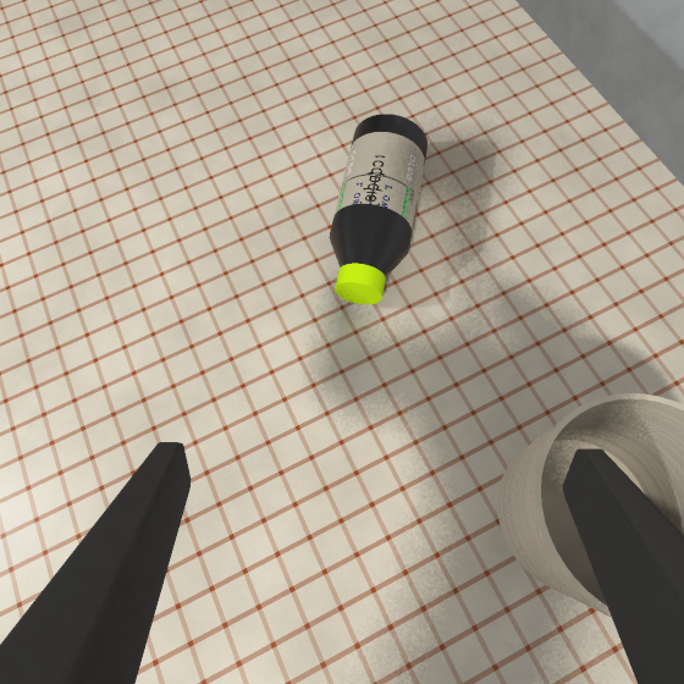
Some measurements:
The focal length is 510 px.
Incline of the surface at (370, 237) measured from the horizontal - 30 degrees
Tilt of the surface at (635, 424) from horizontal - 87 degrees
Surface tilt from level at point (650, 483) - 86 degrees
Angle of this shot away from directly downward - 21 degrees
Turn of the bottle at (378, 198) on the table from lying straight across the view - 79 degrees
